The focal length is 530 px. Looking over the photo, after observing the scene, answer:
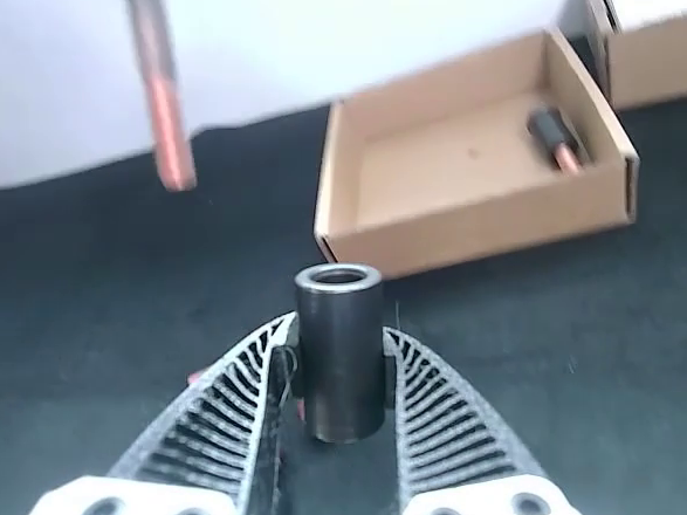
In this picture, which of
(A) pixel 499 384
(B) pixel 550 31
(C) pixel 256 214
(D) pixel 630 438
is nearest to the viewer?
(D) pixel 630 438

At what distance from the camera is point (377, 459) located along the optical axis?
23.5 centimetres

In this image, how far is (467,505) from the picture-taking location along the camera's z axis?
0.077 meters

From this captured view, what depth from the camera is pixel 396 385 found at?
0.122 m

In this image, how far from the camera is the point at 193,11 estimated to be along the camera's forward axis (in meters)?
0.456

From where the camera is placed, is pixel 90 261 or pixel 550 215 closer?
pixel 550 215

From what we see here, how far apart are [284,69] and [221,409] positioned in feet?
1.395

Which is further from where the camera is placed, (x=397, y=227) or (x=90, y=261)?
(x=90, y=261)

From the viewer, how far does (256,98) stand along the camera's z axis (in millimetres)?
503

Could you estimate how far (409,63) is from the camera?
44.9 centimetres

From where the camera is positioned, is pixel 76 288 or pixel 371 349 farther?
pixel 76 288

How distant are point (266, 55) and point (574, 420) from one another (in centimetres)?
39.0

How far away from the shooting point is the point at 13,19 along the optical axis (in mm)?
495

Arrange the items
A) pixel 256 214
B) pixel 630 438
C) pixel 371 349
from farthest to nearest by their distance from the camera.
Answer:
pixel 256 214 → pixel 630 438 → pixel 371 349

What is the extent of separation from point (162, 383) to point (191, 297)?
6.7 cm

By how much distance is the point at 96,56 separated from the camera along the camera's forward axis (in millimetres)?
506

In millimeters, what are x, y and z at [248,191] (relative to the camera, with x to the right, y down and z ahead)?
(-76, -53, 429)

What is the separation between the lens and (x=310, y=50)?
0.459 meters

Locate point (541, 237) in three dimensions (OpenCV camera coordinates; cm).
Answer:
(10.0, -1.0, 26.8)

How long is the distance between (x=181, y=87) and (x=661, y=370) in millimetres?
460

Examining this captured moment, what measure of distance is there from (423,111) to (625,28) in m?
0.138

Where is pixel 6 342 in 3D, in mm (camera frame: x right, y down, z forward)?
(-255, 64, 406)

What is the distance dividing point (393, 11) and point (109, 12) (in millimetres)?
253
